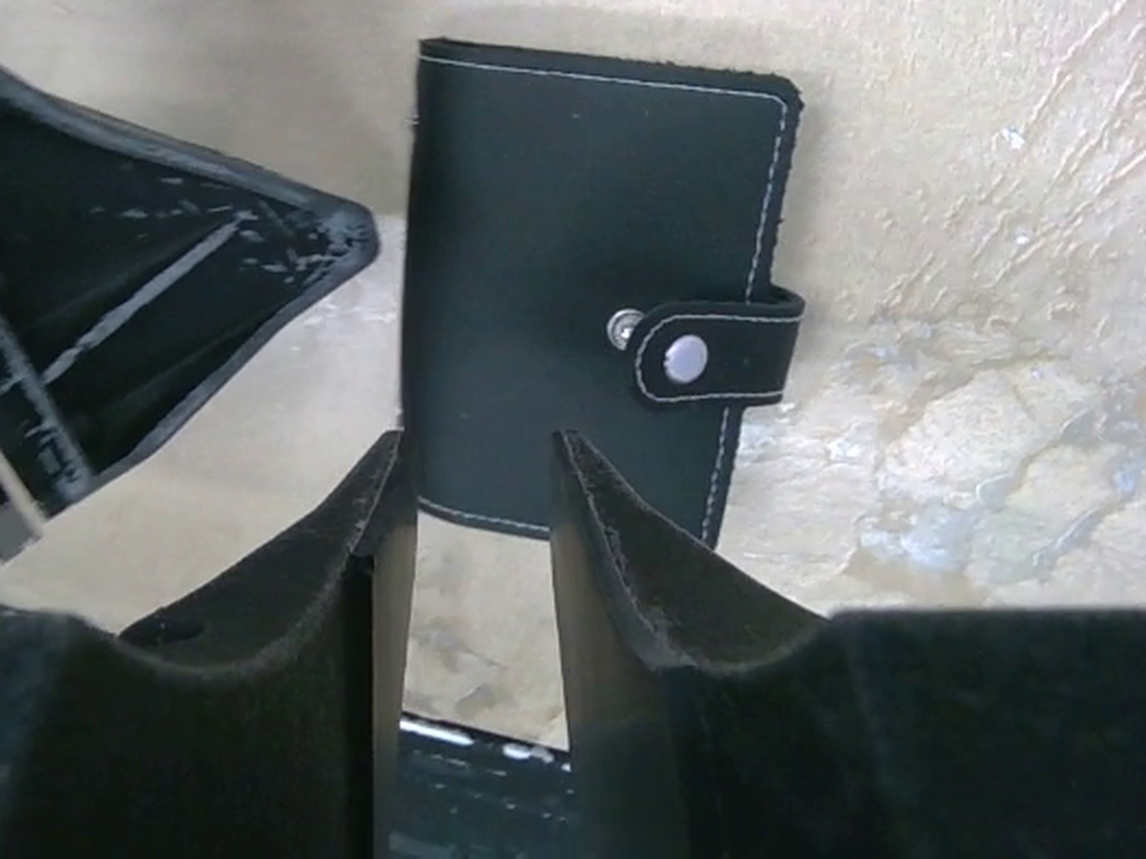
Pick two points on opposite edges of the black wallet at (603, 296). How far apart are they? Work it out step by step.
True span ≈ 8.2 cm
Endpoints: (406, 283), (801, 310)
Span in the image = √((801 − 406)² + (310 − 283)²) = 396 px
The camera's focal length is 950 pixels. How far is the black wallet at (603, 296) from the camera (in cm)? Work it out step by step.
Depth = focal length × true span / span in the image = 950 × 8.2 / 396 = 19.7 cm
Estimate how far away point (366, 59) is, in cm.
20.6
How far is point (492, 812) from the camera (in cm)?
27.3
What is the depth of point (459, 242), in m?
0.199
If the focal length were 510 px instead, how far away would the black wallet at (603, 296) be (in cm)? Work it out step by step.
Depth = focal length × true span / span in the image = 510 × 8.2 / 396 = 10.6 cm
